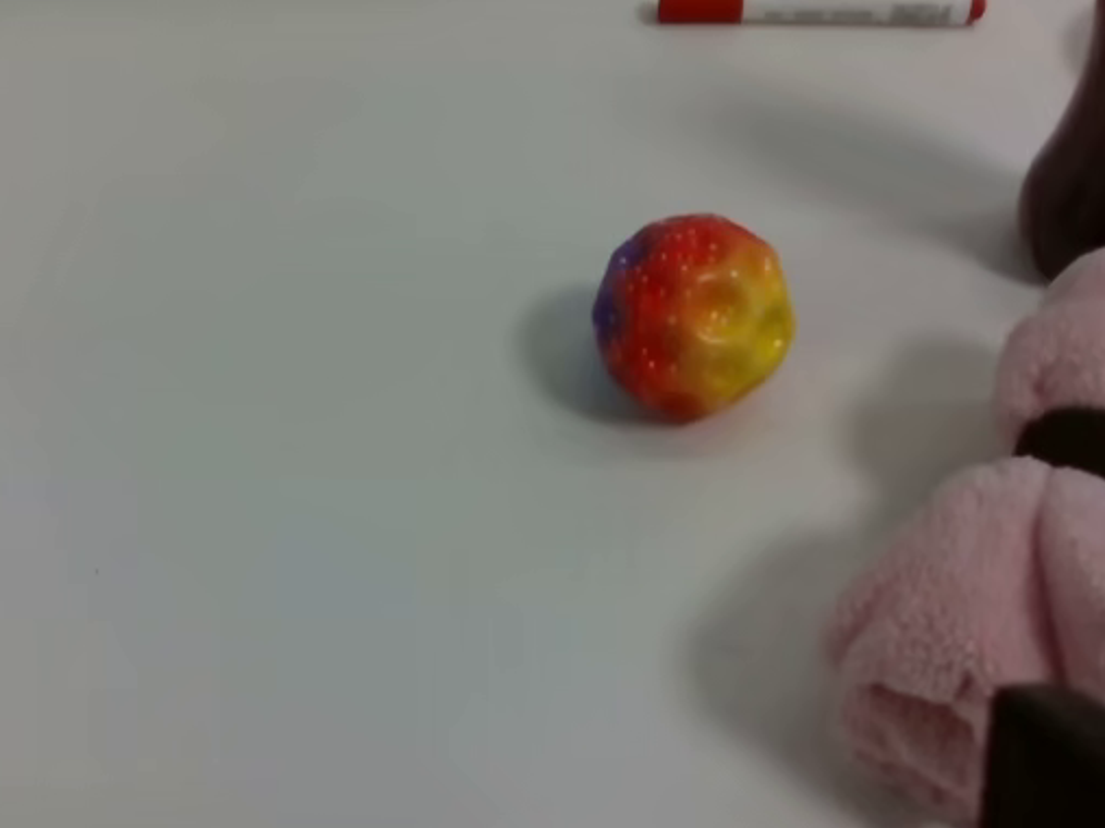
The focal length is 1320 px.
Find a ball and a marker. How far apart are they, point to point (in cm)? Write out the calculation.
Ball: at (694, 314), depth ≈ 43.0 cm
Marker: at (820, 5), depth ≈ 61.3 cm
Gap across the image ≈ 18.4 cm
Depth gap = 61.3 - 43.0 = 18.3 cm
Total distance = sqrt(gap across the image^2 + depth gap^2) = sqrt(18.4^2 + 18.3^2) = 26.0 cm
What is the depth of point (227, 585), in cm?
42.9
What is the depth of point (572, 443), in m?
0.462
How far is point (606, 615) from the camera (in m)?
0.415
